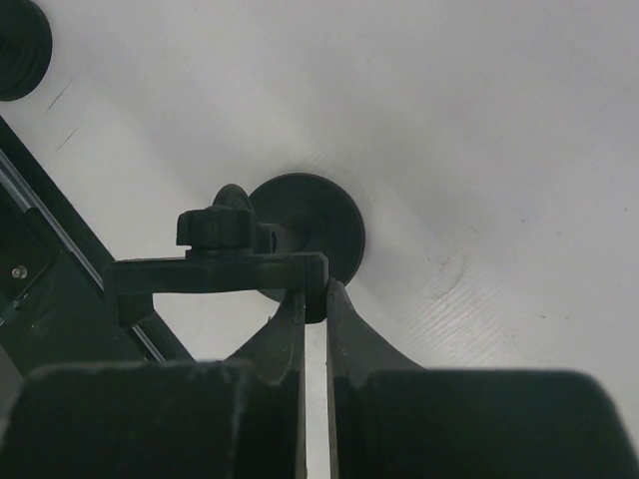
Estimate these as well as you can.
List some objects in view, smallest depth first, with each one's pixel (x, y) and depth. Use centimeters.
black round base: [320, 216]; 33.1 cm
black round base: [25, 44]; 39.7 cm

